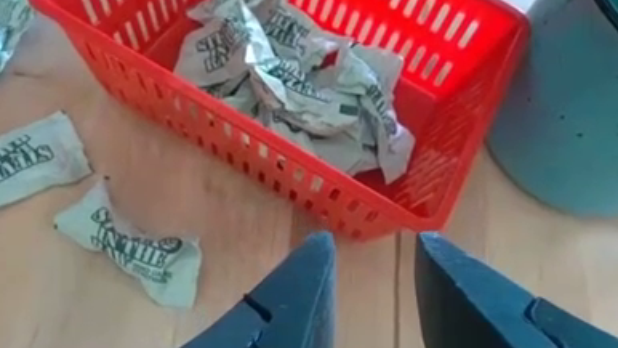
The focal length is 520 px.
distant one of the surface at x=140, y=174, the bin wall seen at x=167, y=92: the surface at x=140, y=174
